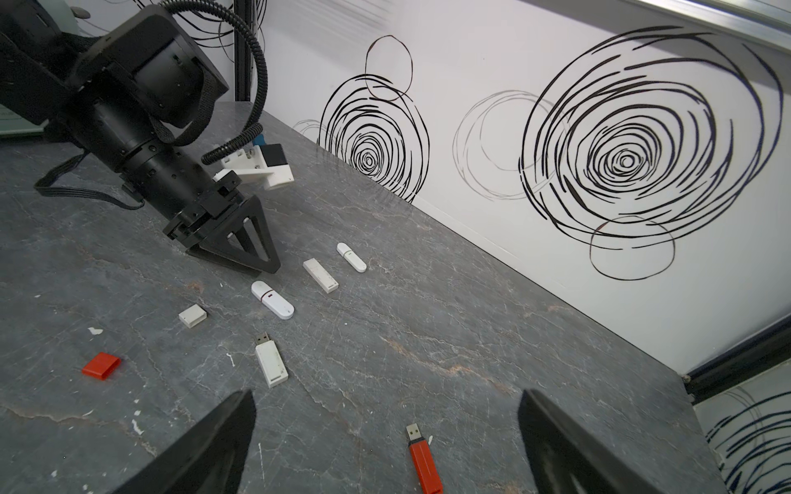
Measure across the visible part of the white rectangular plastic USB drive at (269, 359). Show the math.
True span ≈ 5.2 cm
Endpoints: (260, 335), (279, 383)
Span in pixels = sqrt((279 - 260)^2 + (383 - 335)^2) = 52 px
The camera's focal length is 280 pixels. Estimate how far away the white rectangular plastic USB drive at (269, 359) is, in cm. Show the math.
Depth = focal length * true span / span in pixels = 280 * 5.2 / 52 = 28.0 cm
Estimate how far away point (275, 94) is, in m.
0.765
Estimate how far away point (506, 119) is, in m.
0.526
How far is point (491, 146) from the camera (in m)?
0.556
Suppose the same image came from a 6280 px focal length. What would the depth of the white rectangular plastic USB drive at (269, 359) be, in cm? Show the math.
Depth = focal length * true span / span in pixels = 6280 * 5.2 / 52 = 628.0 cm
